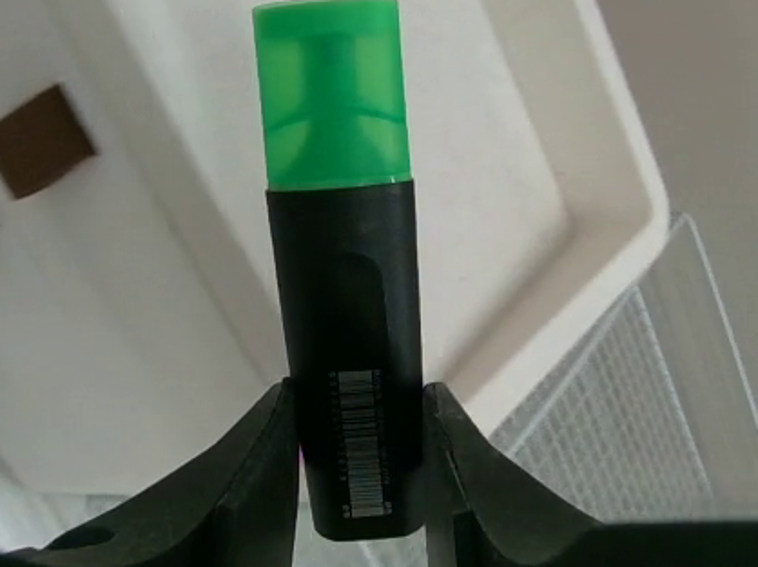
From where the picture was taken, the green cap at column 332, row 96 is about 5 in away.
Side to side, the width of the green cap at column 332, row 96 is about 1 in.
